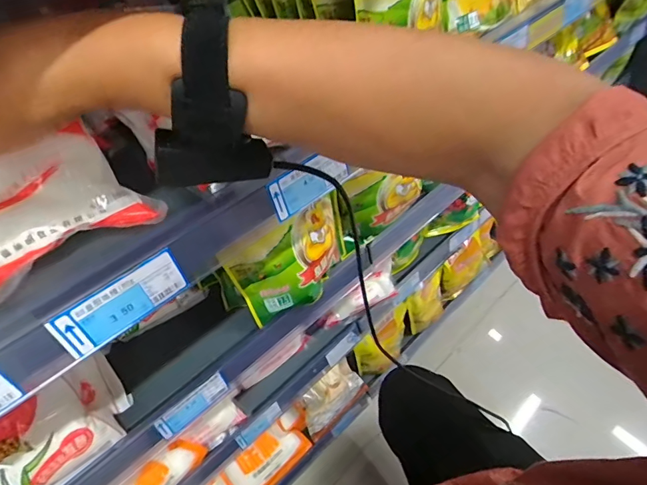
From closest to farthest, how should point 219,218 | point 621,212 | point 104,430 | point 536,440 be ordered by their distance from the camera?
point 621,212 < point 104,430 < point 219,218 < point 536,440

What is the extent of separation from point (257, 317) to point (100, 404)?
0.593 feet

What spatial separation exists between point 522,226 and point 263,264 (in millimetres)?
273

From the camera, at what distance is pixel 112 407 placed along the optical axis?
0.44 meters

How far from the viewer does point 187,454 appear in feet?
1.91

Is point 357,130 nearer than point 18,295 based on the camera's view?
Yes

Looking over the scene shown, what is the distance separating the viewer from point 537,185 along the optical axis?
0.20 metres

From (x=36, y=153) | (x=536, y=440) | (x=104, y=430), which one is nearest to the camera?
(x=36, y=153)

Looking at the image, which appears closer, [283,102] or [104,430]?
[283,102]

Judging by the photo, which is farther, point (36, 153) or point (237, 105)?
point (36, 153)

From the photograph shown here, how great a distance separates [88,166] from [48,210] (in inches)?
1.69

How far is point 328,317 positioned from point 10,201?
0.54 metres

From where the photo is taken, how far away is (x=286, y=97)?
0.20 metres

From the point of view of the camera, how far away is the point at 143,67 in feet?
0.64

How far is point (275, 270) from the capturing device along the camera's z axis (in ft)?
1.45

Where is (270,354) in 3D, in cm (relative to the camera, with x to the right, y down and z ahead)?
(-8.7, 18.4, 69.3)

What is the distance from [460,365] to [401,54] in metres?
1.10

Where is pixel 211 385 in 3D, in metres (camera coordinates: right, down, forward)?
(-0.126, 0.161, 0.475)

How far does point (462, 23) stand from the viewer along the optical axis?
0.43 m

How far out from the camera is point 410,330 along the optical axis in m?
1.00

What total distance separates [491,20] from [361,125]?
336 mm

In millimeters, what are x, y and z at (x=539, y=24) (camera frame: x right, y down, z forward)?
(342, -345, 667)

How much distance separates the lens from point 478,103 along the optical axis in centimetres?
21.0
